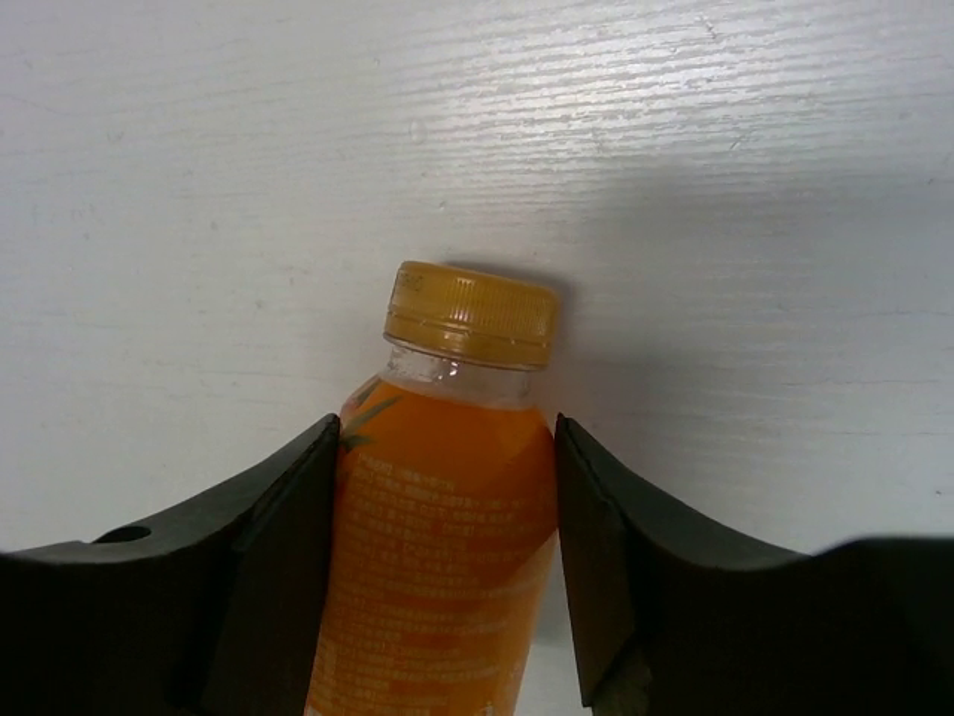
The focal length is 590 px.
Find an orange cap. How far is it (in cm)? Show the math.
Pixel: (471, 315)
Edge pixels: (391, 299), (553, 333)
Size in the image = √((553 - 391)² + (333 - 299)²) = 166 px
Physical size ≈ 3.8 cm
Distance from the camera = focal length × physical size / size in the image = 590 × 3.8 / 166 = 13.5 cm
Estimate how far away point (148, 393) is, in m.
0.20
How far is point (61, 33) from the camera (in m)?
0.17
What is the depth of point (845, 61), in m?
0.12
